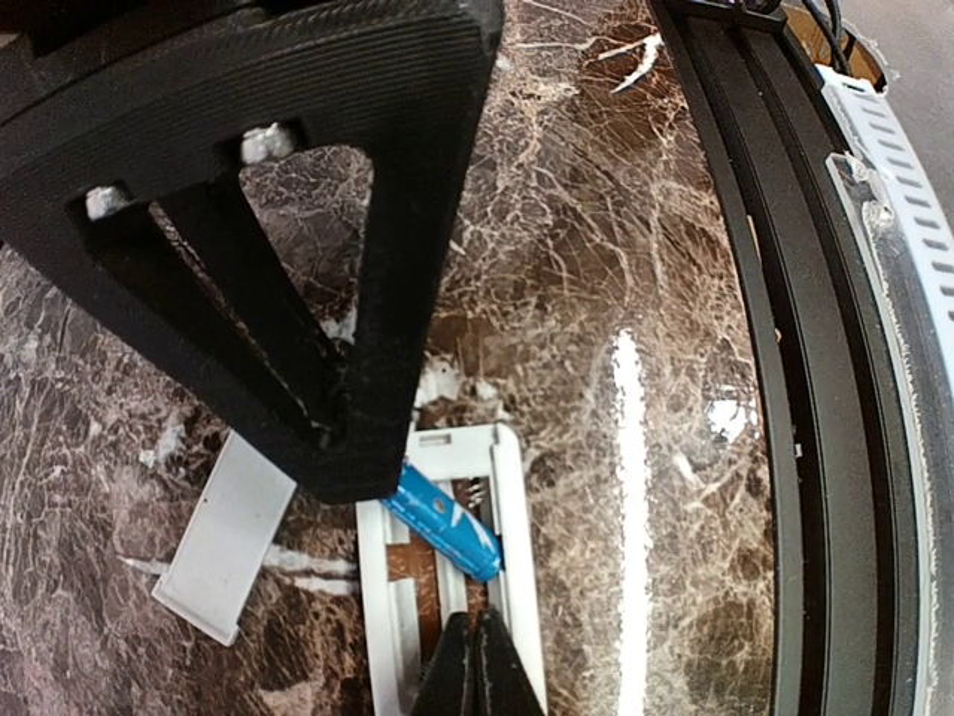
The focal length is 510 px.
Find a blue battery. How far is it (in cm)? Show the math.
Position in the image: (422, 506)
Opposite edges: (429, 544), (461, 506)
Size in pixels = sqrt((461 - 429)**2 + (544 - 506)**2) = 50 px
Real size ~ 1.0 cm
Distance = focal length * real size / size in pixels = 510 * 1.0 / 50 = 10.2 cm
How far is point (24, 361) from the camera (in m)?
0.14
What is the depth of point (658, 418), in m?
0.13
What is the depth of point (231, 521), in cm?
12.0
